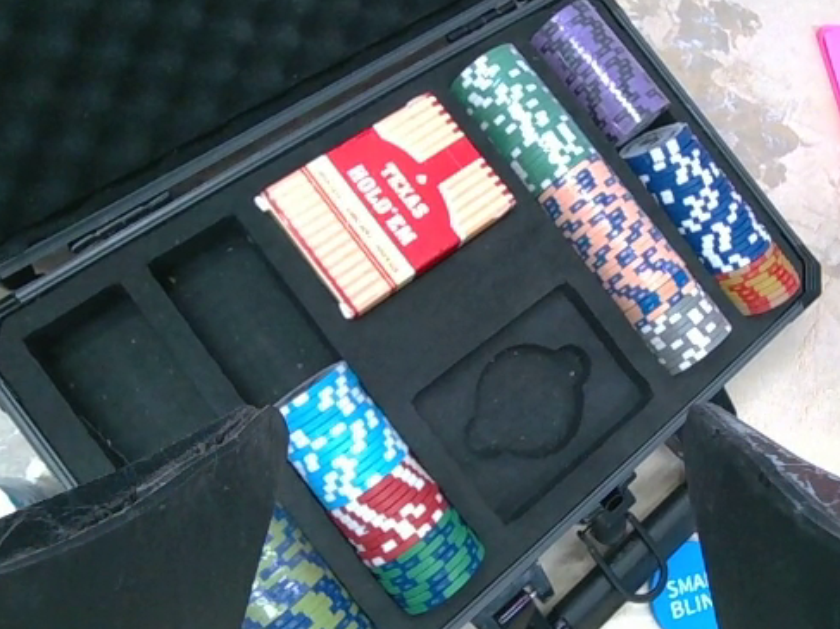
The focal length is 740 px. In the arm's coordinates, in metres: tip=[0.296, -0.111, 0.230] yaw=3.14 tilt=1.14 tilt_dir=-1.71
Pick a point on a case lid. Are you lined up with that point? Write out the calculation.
Case lid: at (49, 31)
Where the gripper would land, going straight down: (391, 470)
Offset right in the image ≈ -0.139 m
Offset up in the image ≈ 0.158 m
Image right, in the arm's axes = (cos(yaw), sin(yaw)) = (cos(3.14), sin(3.14)) = (-1.000, 0.002)
Image up, in the arm's axes = (-sin(yaw), cos(yaw)) = (-0.002, -1.000)
Move = offset right · image right + offset up · image up = -0.139 · (-1.000, 0.002) + 0.158 · (-0.002, -1.000) = (0.139, -0.158) m
New position = tip + move = (0.296, -0.111) + (0.139, -0.158) = (0.435, -0.269) m
Distance to move = √(0.139² + (-0.158)²) = 0.210 m
Lined up (within 0.02 m)? 0.210 ≥ 0.02, so no
